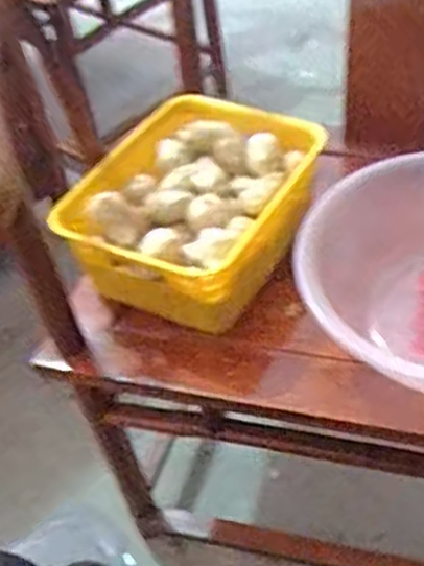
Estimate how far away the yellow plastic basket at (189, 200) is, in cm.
78.0
